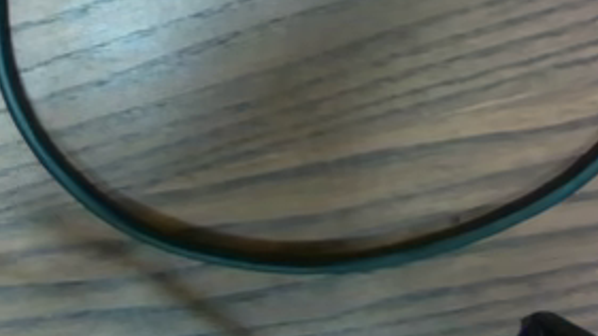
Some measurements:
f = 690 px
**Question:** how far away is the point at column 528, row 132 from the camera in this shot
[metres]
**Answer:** Somewhere near 0.173 m.

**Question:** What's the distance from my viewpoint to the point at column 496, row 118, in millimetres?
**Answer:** About 172 mm from the camera.

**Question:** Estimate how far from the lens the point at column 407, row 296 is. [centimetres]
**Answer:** The depth is 17.9 cm.

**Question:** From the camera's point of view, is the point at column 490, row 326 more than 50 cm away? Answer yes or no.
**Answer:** no

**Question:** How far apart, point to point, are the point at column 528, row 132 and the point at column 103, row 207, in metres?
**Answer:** roughly 0.103 m

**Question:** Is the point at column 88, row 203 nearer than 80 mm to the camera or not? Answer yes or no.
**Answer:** no

